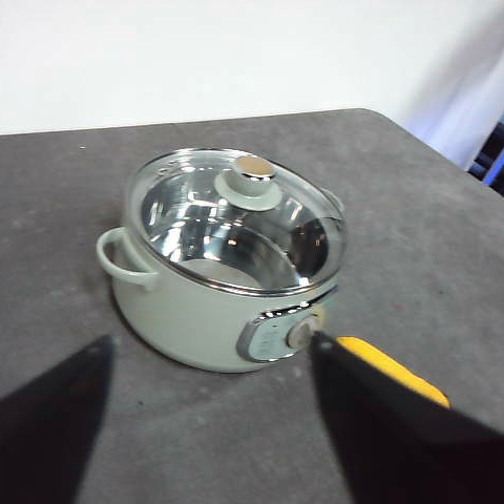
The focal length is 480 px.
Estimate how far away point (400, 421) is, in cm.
8.4
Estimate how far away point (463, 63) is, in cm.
123.5
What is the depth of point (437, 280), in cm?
70.0
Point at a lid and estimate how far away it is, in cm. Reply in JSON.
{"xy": [228, 242], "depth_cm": 60.6}
